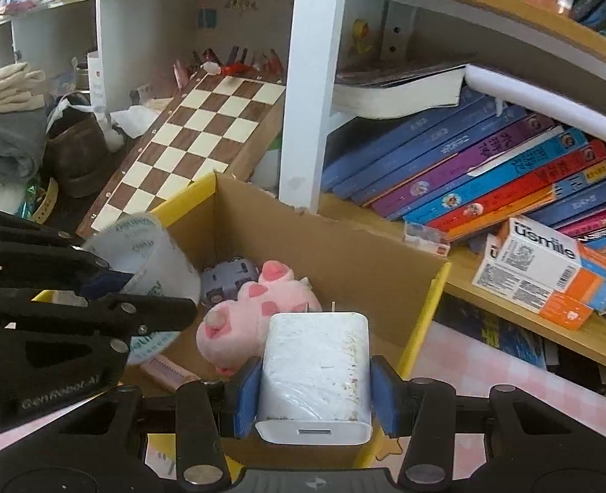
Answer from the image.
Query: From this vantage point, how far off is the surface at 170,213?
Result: Roughly 0.318 m from the viewpoint.
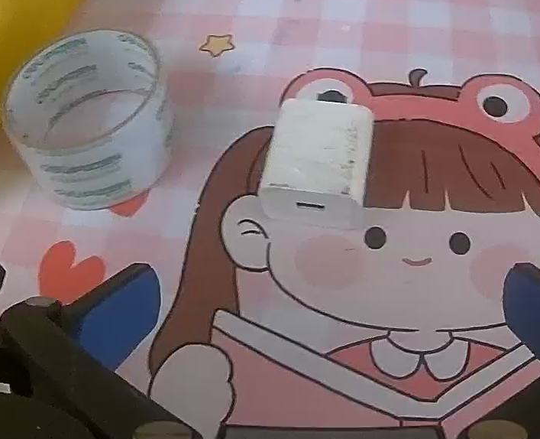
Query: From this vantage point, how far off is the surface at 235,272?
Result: Roughly 0.241 m from the viewpoint.
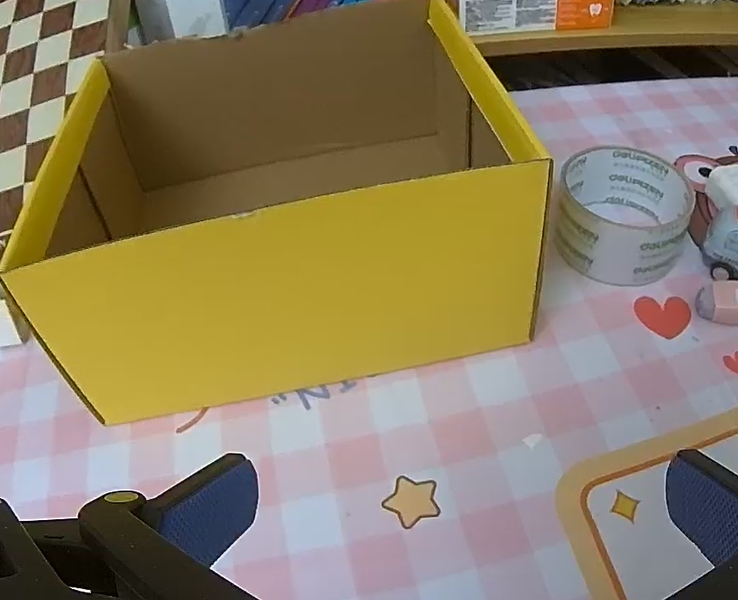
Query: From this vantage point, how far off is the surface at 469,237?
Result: Roughly 0.260 m from the viewpoint.
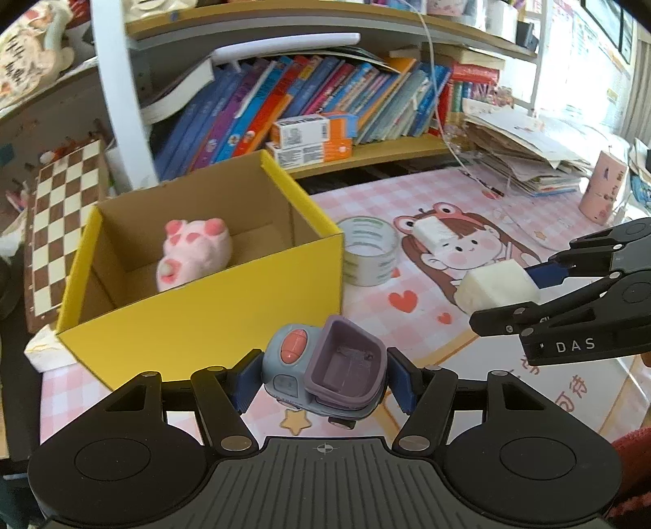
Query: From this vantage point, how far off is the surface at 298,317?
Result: Roughly 0.264 m from the viewpoint.
